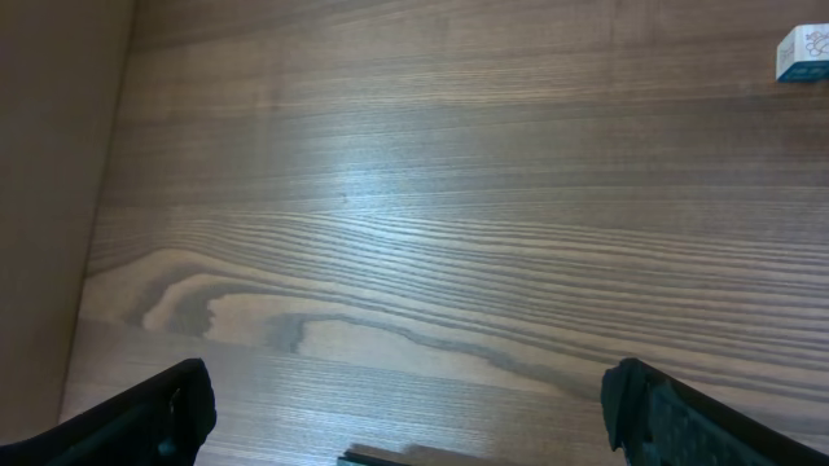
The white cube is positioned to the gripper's right.
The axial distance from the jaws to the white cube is 284 millimeters.
